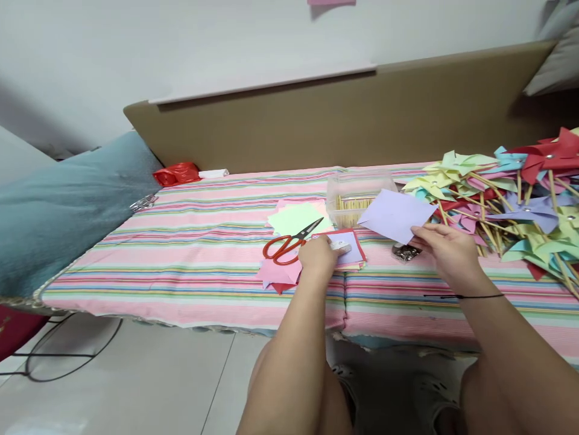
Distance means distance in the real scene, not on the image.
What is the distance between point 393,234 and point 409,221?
0.125 feet

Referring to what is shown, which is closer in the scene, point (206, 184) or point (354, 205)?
point (354, 205)

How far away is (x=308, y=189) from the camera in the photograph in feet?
2.200

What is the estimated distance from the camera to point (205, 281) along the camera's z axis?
0.455 m

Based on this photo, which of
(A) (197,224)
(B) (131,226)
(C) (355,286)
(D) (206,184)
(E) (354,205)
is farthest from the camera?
(D) (206,184)

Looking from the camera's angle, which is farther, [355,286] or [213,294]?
[213,294]

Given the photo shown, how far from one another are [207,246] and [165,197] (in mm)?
455

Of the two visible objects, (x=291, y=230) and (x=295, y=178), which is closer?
(x=291, y=230)

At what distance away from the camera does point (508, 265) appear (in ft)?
1.130

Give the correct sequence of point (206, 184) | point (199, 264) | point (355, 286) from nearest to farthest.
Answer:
point (355, 286)
point (199, 264)
point (206, 184)

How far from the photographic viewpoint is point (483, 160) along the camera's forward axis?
36.5 centimetres

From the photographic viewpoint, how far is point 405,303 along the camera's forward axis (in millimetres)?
327

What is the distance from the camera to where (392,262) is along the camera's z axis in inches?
15.58

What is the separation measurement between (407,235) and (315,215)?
28.0 cm

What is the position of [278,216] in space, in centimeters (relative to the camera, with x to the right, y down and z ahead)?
(-3.1, -0.5, 58.0)

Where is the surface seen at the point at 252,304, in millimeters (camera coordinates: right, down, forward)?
(-74, 234, 400)

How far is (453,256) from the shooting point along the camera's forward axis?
23.1cm

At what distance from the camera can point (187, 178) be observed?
35.22 inches

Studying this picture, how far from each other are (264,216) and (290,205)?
91mm

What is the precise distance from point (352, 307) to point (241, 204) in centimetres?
51.7

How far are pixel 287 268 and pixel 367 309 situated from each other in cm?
18.7

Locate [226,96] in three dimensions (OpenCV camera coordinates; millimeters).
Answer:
(-216, -555, 697)

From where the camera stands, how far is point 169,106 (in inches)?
29.20
